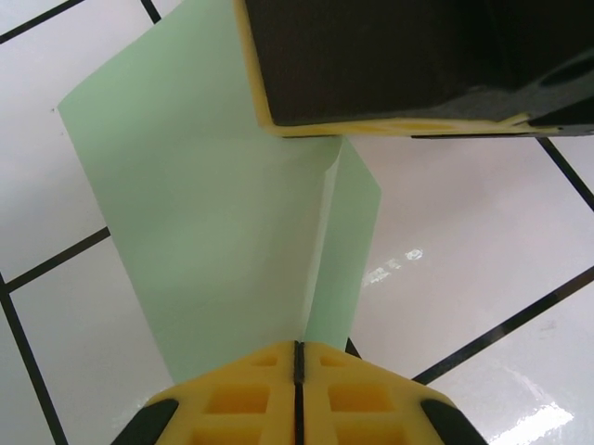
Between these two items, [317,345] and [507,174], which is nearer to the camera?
[317,345]

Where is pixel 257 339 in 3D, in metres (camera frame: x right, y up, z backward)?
(-0.013, -0.039, -0.124)

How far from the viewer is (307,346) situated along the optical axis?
0.086m

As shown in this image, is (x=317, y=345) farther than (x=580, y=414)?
No

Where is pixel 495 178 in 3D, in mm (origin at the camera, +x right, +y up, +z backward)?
(72, 17, -132)

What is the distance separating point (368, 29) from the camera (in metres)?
0.045

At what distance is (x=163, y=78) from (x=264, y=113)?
0.338 ft

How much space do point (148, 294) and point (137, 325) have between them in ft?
0.037

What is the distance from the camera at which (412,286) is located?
0.414 feet

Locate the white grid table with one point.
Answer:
[483,241]

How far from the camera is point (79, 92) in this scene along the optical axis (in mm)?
148

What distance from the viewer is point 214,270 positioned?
0.432 feet

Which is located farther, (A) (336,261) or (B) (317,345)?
(A) (336,261)

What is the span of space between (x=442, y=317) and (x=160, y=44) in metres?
0.152

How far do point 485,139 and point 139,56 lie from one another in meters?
0.140

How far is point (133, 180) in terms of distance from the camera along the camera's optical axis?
5.52 inches

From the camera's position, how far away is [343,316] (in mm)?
124

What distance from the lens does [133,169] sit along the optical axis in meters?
0.141
